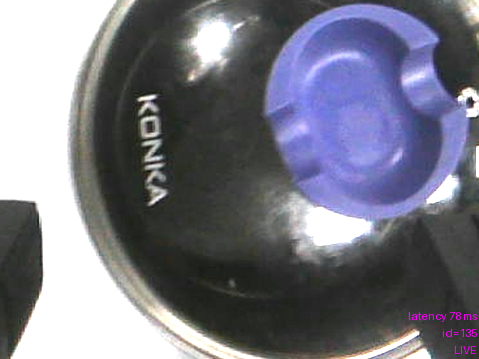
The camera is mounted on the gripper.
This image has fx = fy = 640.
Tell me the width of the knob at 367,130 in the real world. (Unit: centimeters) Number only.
5.1
